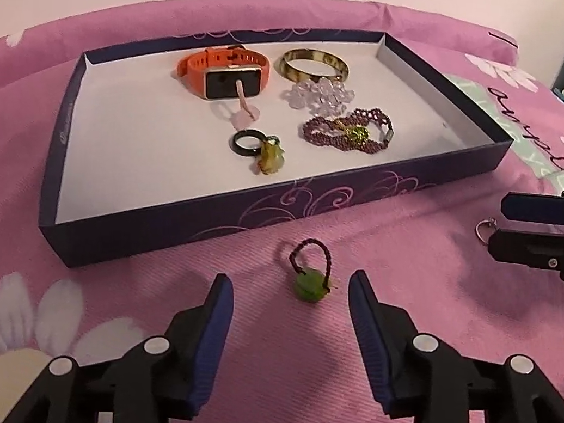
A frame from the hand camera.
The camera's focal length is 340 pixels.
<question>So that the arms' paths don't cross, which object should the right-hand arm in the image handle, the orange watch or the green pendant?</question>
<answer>The green pendant</answer>
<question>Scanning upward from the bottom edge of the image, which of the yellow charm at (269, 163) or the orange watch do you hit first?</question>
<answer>The yellow charm</answer>
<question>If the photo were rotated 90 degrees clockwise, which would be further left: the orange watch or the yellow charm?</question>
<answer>The yellow charm</answer>
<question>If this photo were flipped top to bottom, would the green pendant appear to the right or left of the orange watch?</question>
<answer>Right</answer>
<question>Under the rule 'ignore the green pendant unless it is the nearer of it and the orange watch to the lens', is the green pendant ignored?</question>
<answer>No</answer>
